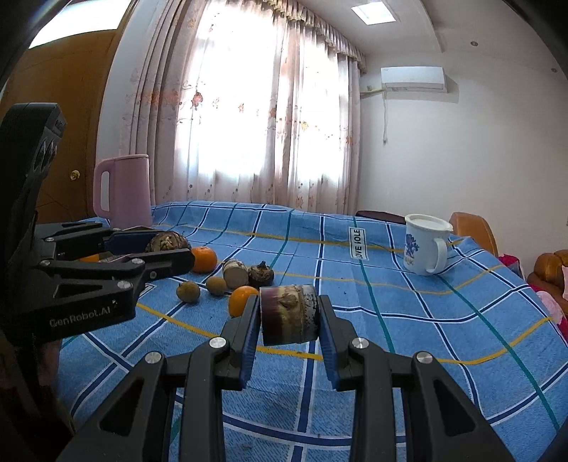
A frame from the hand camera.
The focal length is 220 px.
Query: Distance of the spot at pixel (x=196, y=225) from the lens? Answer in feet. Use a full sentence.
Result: Along the camera's viewing axis, the spot at pixel (x=196, y=225) is 1.8 ft out.
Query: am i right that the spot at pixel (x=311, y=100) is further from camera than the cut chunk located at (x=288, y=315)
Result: Yes.
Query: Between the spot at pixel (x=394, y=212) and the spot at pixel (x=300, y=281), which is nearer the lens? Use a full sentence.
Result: In the comparison between the spot at pixel (x=300, y=281) and the spot at pixel (x=394, y=212), the closer to the camera is the spot at pixel (x=300, y=281).
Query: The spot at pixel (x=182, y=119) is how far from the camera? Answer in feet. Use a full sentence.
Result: The spot at pixel (x=182, y=119) is at a depth of 3.4 ft.
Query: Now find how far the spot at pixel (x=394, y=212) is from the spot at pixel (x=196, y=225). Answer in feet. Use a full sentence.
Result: distance from the spot at pixel (x=196, y=225) to the spot at pixel (x=394, y=212) is roughly 7.7 ft
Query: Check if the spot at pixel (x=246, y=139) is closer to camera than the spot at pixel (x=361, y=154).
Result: Yes.
